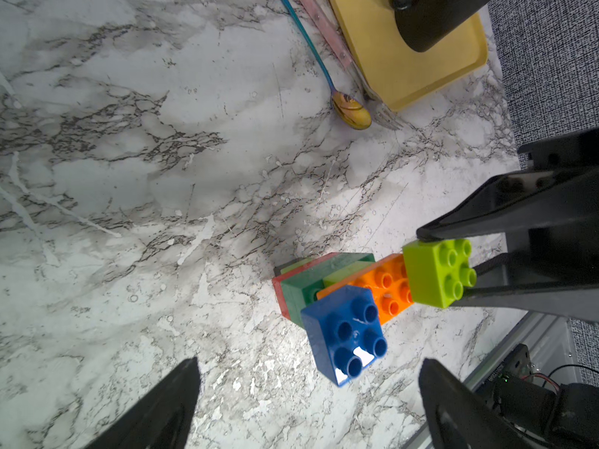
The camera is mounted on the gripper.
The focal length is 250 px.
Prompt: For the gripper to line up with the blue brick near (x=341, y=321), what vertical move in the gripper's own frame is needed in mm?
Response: up by 4 millimetres

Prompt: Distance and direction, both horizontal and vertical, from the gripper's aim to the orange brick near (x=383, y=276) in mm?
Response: right by 45 millimetres and up by 0 millimetres

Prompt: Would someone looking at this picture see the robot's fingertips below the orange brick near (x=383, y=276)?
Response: yes

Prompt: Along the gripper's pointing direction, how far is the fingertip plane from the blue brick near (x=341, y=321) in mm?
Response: roughly 19 millimetres

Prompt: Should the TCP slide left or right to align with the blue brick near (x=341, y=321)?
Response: right

